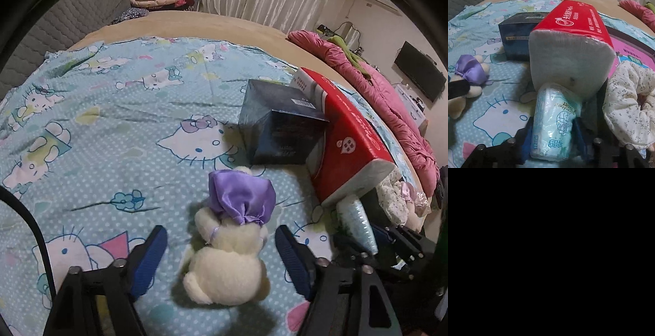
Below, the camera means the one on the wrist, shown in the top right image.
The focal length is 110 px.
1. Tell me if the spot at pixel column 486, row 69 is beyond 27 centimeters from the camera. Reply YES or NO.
NO
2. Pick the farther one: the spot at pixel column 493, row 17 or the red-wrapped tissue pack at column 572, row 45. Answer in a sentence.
Between the spot at pixel column 493, row 17 and the red-wrapped tissue pack at column 572, row 45, the greater distance from the camera belongs to the spot at pixel column 493, row 17.
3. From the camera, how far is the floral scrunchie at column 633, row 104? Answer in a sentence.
Along the camera's viewing axis, the floral scrunchie at column 633, row 104 is 7.7 centimeters out.
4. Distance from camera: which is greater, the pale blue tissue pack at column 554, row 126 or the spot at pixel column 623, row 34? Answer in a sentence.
Of the pale blue tissue pack at column 554, row 126 and the spot at pixel column 623, row 34, the one with the larger depth is the spot at pixel column 623, row 34.
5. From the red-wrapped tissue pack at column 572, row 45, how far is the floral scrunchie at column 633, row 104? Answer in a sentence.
The Euclidean distance from the red-wrapped tissue pack at column 572, row 45 to the floral scrunchie at column 633, row 104 measures 7.6 centimeters.
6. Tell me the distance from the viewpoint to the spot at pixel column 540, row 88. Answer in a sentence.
From the lens, the spot at pixel column 540, row 88 is about 11.5 centimeters away.
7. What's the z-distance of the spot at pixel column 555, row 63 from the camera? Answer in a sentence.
Along the camera's viewing axis, the spot at pixel column 555, row 63 is 9.7 centimeters out.
